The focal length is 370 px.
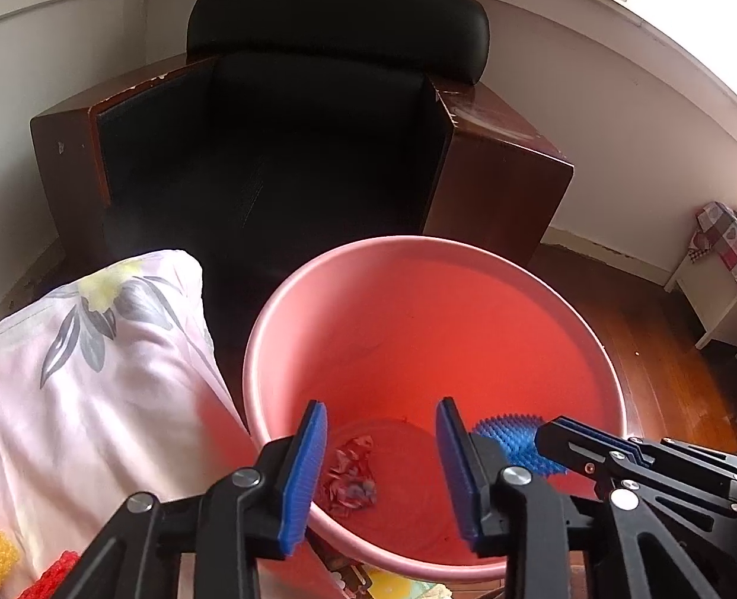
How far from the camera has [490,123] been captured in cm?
47.8

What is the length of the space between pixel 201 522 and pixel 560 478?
19.3 centimetres

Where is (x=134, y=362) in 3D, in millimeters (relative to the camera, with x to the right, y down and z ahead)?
(-143, 36, 187)

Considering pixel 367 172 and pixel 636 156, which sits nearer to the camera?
pixel 367 172

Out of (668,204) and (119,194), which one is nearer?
(119,194)

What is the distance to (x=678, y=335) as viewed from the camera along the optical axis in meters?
1.099

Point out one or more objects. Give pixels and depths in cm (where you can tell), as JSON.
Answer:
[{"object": "net", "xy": [511, 440]}, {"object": "floral pink cloth", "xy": [108, 366], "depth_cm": 18.6}, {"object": "dark armchair", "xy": [327, 117], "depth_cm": 80.3}, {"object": "crumpled wrapper", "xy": [351, 476]}, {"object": "pink bin", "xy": [327, 295], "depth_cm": 24.6}]

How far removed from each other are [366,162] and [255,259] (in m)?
0.377

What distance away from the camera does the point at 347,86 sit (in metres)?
0.774

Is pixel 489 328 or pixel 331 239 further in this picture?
pixel 331 239

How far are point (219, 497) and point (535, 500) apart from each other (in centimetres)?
6.9

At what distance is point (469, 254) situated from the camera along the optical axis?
0.873 feet

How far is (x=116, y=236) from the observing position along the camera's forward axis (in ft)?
1.678

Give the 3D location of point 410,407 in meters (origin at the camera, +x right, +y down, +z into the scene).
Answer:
(0.045, 0.118, 0.386)

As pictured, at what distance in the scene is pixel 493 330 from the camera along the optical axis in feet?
0.938

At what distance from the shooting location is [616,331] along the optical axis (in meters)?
1.045

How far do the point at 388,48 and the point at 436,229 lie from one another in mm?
581

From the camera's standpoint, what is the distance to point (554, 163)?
0.416 meters
